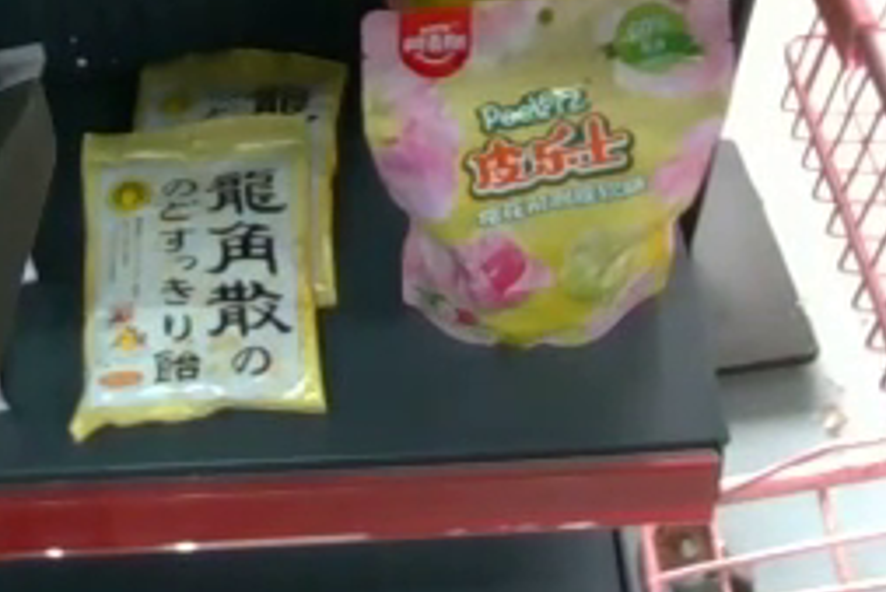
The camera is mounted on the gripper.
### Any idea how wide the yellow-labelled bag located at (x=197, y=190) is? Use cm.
12.2 cm

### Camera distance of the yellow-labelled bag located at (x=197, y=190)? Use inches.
25.7 in

